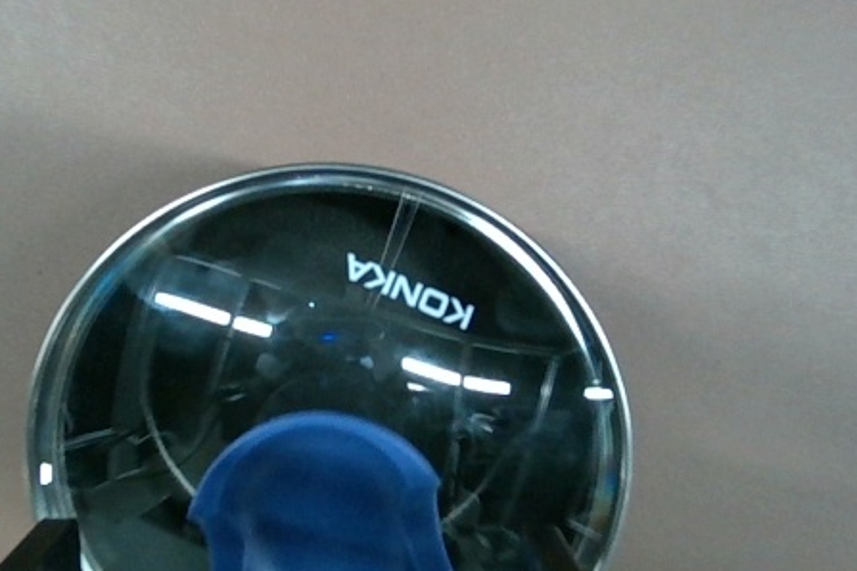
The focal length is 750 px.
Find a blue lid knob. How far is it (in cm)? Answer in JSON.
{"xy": [324, 541], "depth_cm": 16.5}
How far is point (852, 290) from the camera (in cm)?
28.6
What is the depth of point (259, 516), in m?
0.16
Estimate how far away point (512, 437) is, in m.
0.20
